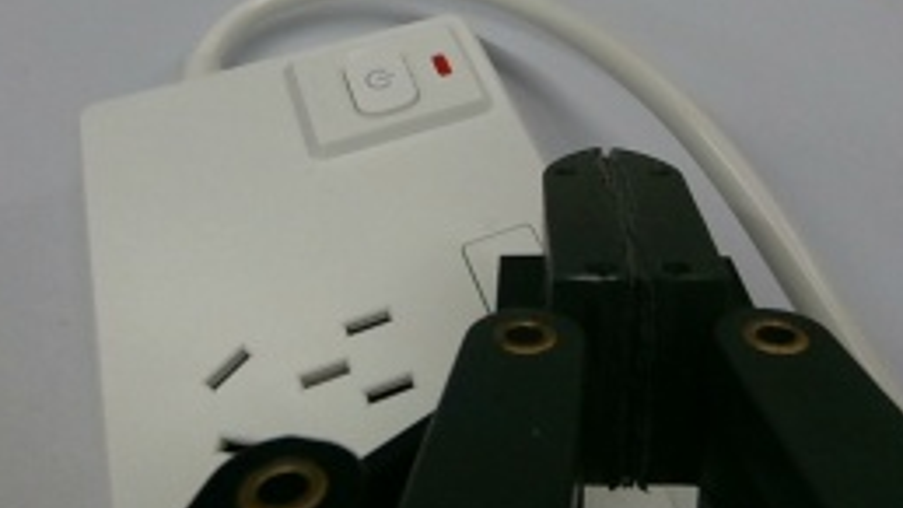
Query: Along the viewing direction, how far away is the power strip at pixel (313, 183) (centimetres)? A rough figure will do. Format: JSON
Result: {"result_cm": 15}
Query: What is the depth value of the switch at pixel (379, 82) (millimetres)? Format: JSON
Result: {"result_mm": 160}
